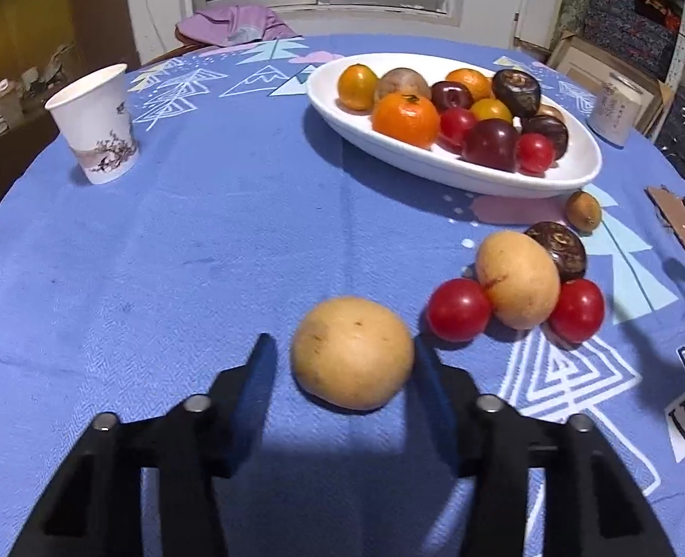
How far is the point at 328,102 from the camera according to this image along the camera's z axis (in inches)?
9.05

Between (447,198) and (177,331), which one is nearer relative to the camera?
(177,331)

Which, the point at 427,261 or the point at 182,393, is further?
the point at 427,261

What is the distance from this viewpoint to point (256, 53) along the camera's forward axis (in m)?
0.39

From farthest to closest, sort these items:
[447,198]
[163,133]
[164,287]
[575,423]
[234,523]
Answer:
[163,133]
[447,198]
[164,287]
[234,523]
[575,423]

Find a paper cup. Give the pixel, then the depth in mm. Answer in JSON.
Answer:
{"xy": [96, 124], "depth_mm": 168}

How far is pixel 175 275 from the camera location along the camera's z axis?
152 mm

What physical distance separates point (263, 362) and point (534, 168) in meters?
0.22

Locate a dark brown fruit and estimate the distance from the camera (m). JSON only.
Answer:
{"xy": [558, 243], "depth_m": 0.145}

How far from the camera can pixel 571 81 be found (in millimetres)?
427

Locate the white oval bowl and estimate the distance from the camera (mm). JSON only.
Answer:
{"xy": [453, 173], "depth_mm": 159}

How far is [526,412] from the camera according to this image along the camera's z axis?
115mm

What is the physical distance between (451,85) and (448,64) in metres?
0.13

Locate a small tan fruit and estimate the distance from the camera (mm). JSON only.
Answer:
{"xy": [582, 211], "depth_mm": 170}

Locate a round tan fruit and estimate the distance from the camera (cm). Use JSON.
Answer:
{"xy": [353, 352], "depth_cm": 10.0}

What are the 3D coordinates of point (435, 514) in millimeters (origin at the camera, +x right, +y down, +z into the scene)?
(33, 86, 92)

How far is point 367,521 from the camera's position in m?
0.09

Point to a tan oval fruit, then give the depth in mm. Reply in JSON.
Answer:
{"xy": [518, 278], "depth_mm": 114}

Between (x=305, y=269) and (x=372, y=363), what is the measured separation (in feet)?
0.23

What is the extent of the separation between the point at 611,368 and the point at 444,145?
0.19 metres

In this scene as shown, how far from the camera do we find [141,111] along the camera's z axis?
0.29 meters

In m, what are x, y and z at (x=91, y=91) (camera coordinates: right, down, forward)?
(-0.173, -0.126, 0.145)

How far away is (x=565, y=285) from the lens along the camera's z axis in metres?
0.13
